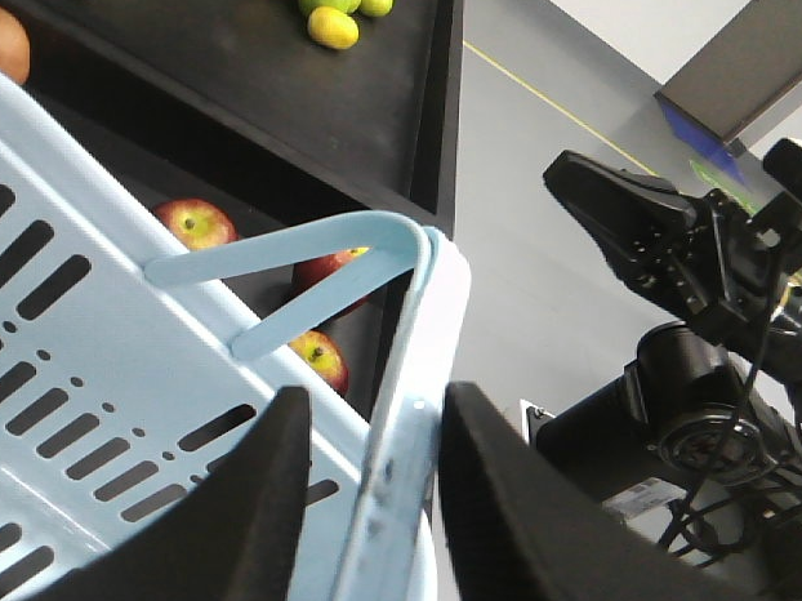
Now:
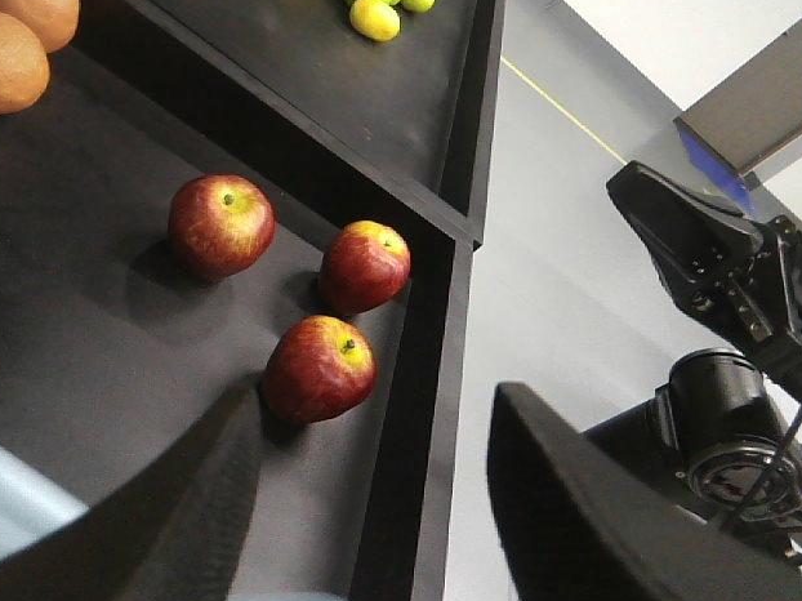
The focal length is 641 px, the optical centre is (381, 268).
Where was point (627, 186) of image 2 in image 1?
[561, 175]
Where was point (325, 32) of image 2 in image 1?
[284, 46]
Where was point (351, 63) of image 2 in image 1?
[312, 74]
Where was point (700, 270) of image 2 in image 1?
[641, 249]
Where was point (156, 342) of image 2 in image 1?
hidden
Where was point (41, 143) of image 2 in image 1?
hidden
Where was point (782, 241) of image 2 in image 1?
[716, 214]
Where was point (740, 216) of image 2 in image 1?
[675, 193]
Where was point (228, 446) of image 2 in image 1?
on the gripper
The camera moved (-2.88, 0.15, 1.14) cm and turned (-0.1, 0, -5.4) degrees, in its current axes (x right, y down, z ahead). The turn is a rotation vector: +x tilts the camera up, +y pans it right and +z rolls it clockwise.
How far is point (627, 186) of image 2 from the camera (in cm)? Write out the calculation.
Match in image 1: (561, 175)
Lens distortion: small
Corrected for the turn = (561, 175) rotated by (0.1, 0, 5.4) degrees = (569, 191)
Disparity in x = 569 - 627 = -58 px
Pixels from centre = 569 - 381 = 188 px
Depth = (focal length * move right - pixels from centre * move ahead) / disparity = (641 * (-2.88) - 188 * 1.14) / (-58) = (-1846.08 - 214.32) / (-58) = -2060.4 / (-58) = 35.5 cm
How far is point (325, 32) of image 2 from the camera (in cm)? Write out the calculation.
Match in image 1: (284, 46)
Lens distortion: small
Corrected for the turn = (284, 46) rotated by (0.1, 0, 5.4) degrees = (305, 37)
Disparity in x = 305 - 325 = -20 px
Pixels from centre = 305 - 381 = -76 px
Depth = (focal length * move right - pixels from centre * move ahead) / disparity = (641 * (-2.88) - (-76) * 1.14) / (-20) = (-1846.08 - (-86.64)) / (-20) = -1759.44 / (-20) = 88.0 cm
